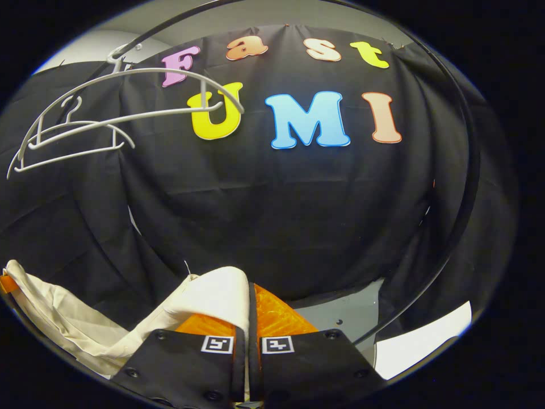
From the lens, point x=112, y=237 is about 731 millimeters away.
Seen from the camera, point x=289, y=188 lies at a depth of 829 millimeters.
The distance between the lens and point x=340, y=90 is 646 millimeters.
As far as I can tell, point x=209, y=135 is 774 millimeters from the camera.
